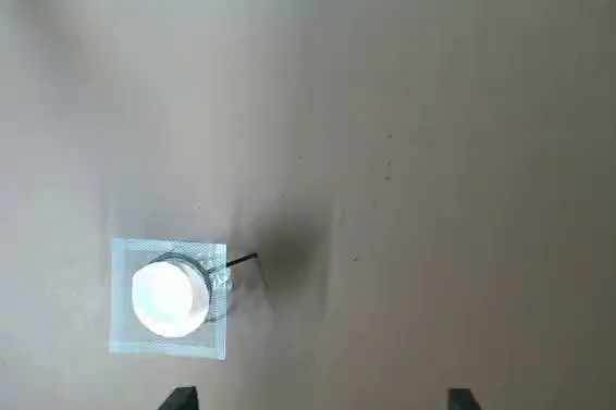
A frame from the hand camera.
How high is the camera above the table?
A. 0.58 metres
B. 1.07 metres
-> A.
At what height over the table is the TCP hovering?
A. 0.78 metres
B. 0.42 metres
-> B.
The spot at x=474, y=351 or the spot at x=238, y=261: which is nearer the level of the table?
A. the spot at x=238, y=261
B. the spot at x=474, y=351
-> B.
